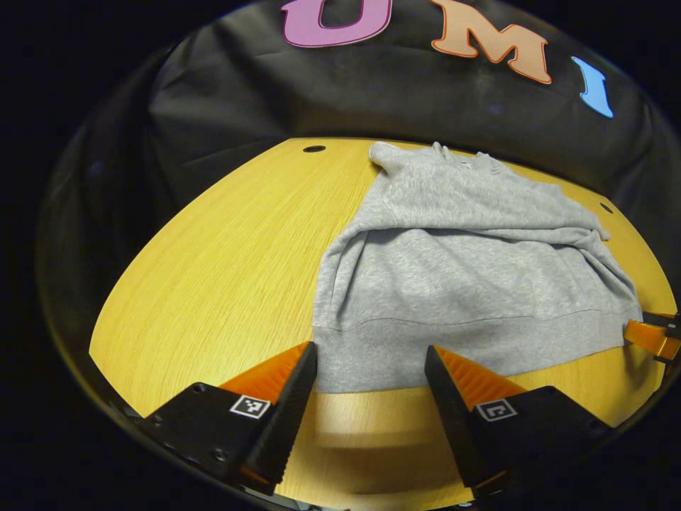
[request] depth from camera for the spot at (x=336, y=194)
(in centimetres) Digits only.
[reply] 30.3
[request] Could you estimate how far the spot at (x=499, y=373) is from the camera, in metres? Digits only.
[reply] 0.112
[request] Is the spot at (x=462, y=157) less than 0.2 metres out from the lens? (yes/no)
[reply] No.
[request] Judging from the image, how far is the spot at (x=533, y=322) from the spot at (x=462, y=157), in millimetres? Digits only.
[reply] 420
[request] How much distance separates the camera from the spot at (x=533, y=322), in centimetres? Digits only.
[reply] 13.3
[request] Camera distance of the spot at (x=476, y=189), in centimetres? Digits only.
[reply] 20.9
